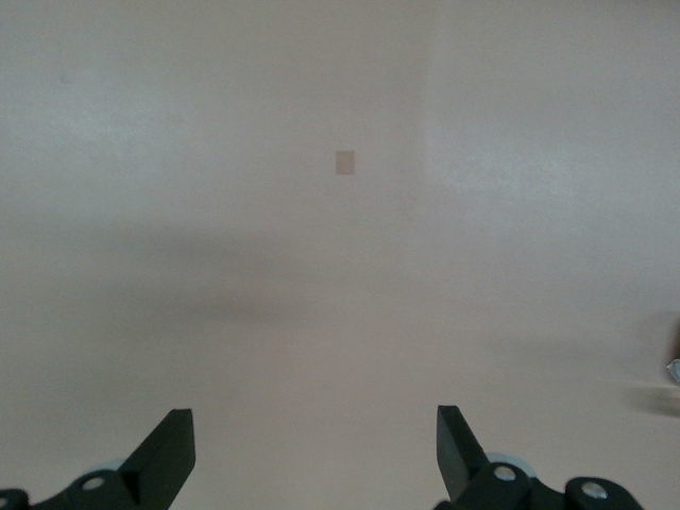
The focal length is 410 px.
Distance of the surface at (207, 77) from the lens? 51.3 centimeters
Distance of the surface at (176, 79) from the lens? 51.4 centimeters
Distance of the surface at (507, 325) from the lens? 55.0 centimeters
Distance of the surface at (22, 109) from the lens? 52.4 centimeters
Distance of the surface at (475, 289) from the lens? 54.4 centimeters
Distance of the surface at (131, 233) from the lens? 54.4 centimeters
